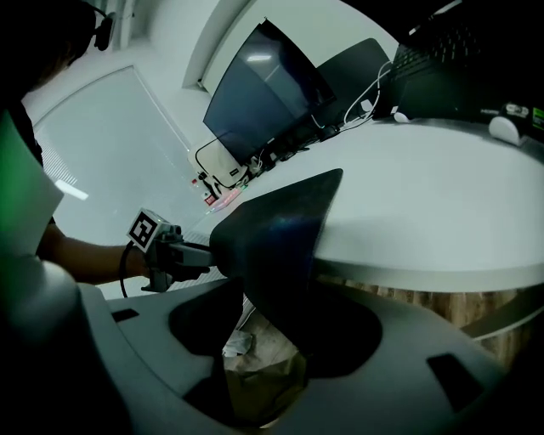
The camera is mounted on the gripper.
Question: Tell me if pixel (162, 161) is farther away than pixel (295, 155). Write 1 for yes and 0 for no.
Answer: 1

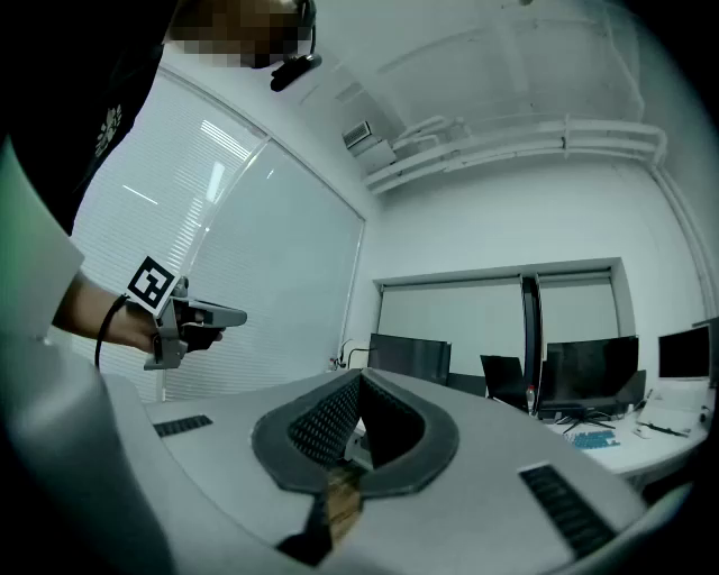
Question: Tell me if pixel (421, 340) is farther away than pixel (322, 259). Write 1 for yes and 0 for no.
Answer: 0

